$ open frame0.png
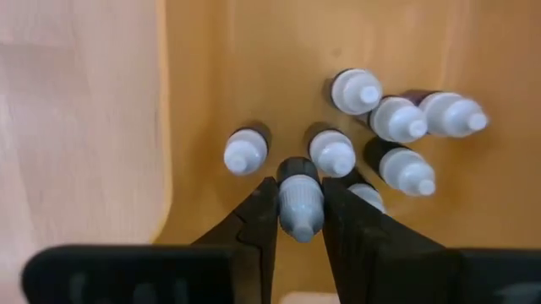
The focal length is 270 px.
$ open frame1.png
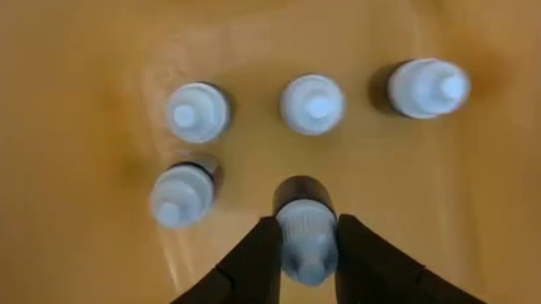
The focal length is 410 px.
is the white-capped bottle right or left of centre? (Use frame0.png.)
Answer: right
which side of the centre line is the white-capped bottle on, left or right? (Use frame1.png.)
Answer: right
